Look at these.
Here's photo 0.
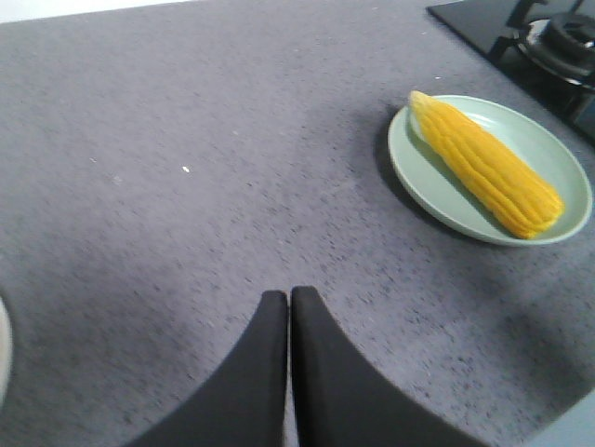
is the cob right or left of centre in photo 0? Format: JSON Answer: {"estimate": "right"}
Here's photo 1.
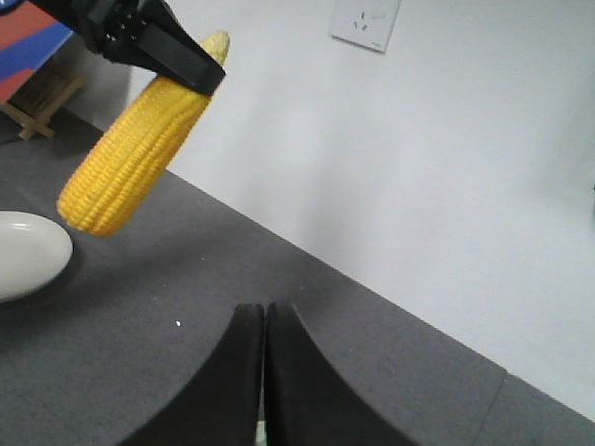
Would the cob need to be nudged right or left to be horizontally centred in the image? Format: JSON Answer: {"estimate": "right"}
